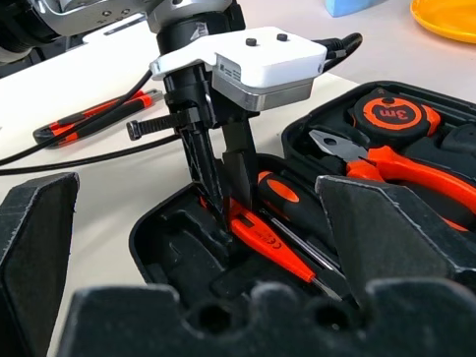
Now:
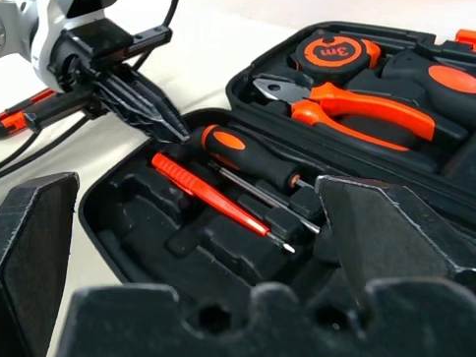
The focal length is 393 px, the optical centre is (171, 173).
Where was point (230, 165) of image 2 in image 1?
[282, 216]
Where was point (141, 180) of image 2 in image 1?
[191, 217]
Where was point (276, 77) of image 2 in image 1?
[333, 131]
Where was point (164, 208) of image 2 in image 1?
[212, 249]
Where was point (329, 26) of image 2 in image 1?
[390, 85]
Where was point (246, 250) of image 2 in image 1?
hidden
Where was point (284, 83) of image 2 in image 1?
[341, 138]
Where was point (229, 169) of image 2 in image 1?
[280, 220]
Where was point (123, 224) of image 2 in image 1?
[169, 258]
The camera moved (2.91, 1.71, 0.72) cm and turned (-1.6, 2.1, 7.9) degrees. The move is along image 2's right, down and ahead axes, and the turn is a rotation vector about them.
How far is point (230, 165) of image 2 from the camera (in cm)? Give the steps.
In image 1: (282, 216)
Lens distortion: small
With the camera's turn undone = (282, 216) rotated by (1.6, -2.1, -7.9) degrees = (270, 190)
Disparity in x = 270 - 230 = 40 px
Pixels from centre = 270 - 171 = 99 px
Depth = (focal length · move right - pixels from centre · move ahead) / disparity = (393 · 2.91 - 99 · 0.72) / 40 = (1143.63 - 71.28) / 40 = 1072.35 / 40 = 26.8 cm
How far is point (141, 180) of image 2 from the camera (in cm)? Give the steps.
In image 1: (191, 217)
Lens distortion: small
With the camera's turn undone = (191, 217) rotated by (1.6, -2.1, -7.9) degrees = (182, 204)
Disparity in x = 182 - 141 = 41 px
Pixels from centre = 182 - 171 = 11 px
Depth = (focal length · move right - pixels from centre · move ahead) / disparity = (393 · 2.91 - 11 · 0.72) / 41 = (1143.63 - 7.92) / 41 = 1135.71 / 41 = 27.7 cm
